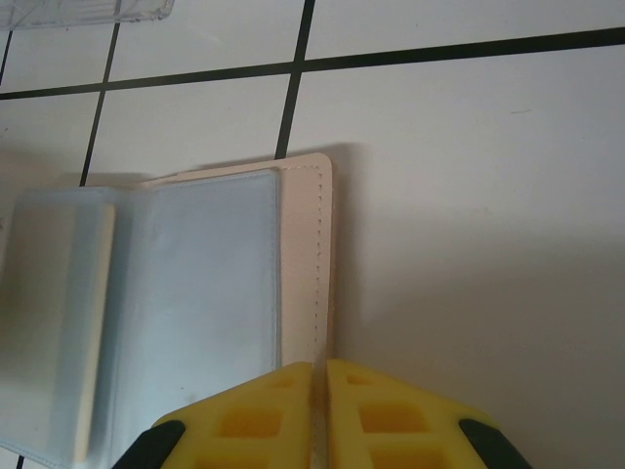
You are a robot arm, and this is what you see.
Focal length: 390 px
Input: What's the additional depth of the surface at column 134, row 52 compared with the surface at column 550, row 159 in mm?
Output: 76
Input: i need the depth for the surface at column 488, row 317
(in mm)
Output: 85
Input: Work out how far the surface at column 556, row 443 is from the camera's viewpoint. (in mm)
Output: 76
Input: hey which is further back, the surface at column 163, row 219 or the surface at column 470, row 67
Output: surface at column 163, row 219
Input: What depth does the camera see the surface at column 552, row 195 at in mm?
Output: 83
